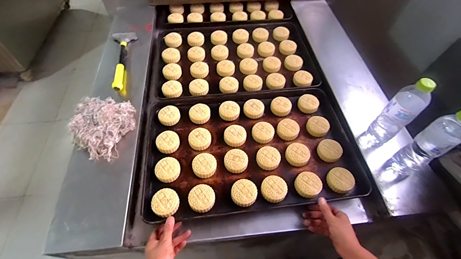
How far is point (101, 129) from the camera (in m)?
0.652
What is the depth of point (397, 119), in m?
0.581
